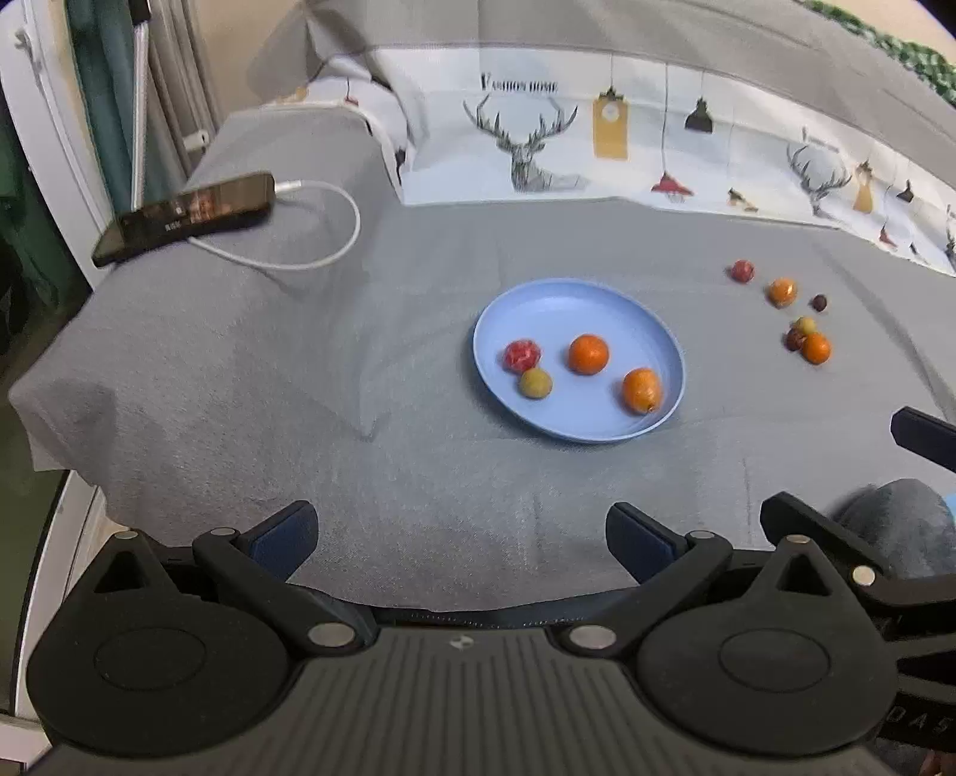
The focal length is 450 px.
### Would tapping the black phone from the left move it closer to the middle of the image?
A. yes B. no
A. yes

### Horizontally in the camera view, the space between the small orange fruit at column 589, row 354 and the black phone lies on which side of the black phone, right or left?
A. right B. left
A. right

